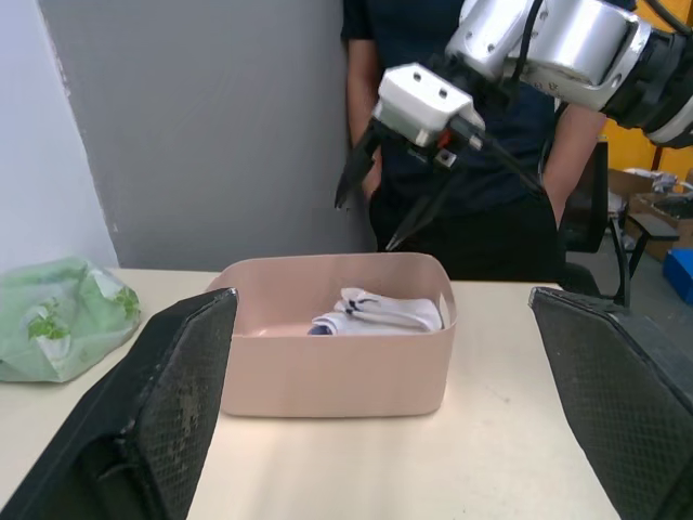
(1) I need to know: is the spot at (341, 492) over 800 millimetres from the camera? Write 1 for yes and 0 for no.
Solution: 0
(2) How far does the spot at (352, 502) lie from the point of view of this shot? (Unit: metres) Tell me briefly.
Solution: The distance from the camera to the spot at (352, 502) is 0.321 metres.
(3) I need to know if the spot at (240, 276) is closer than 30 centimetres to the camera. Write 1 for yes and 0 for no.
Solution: 0
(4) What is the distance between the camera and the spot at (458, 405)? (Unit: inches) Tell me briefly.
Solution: In camera coordinates, the spot at (458, 405) has a depth of 15.7 inches.
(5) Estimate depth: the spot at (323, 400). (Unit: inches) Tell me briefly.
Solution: The camera sees the spot at (323, 400) at a depth of 14.9 inches.
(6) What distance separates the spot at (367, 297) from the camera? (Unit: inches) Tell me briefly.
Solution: Looking through the camera, the spot at (367, 297) is about 17.8 inches away.
